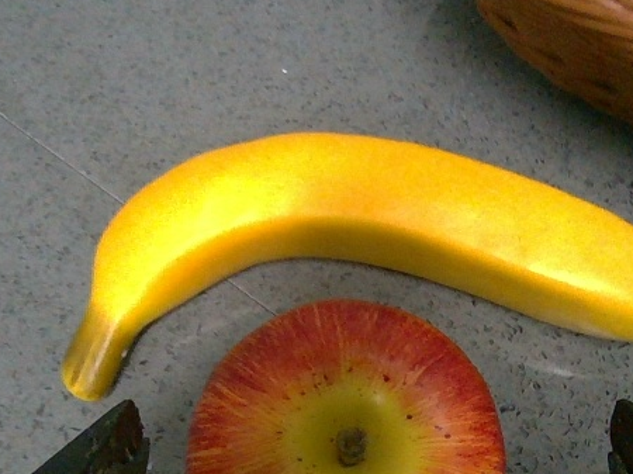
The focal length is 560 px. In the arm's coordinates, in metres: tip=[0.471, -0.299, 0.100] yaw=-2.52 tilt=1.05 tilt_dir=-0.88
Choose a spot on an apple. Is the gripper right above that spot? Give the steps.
Apple: pixel (346, 459)
Spot straight below the gripper: (364, 423)
Offset right in the image ≈ -0.003 m
Offset up in the image ≈ -0.006 m
Image right, in the arm's axes = (cos(yaw), sin(yaw)) = (cos(-2.52), sin(-2.52)) = (-0.813, -0.582)
Image up, in the arm's axes = (-sin(yaw), cos(yaw)) = (0.582, -0.813)
Move = offset right × image right + offset up × image up = -0.003 × (-0.813, -0.582) + (-0.006) × (0.582, -0.813) = (-0.001, 0.007) m
New position = tip + move = (0.471, -0.299) + (-0.001, 0.007) = (0.470, -0.292) m
Length of the move = √((-0.001)² + 0.007²) = 0.007 m
Lined up (within 0.02 m)? 0.007 < 0.02, so yes
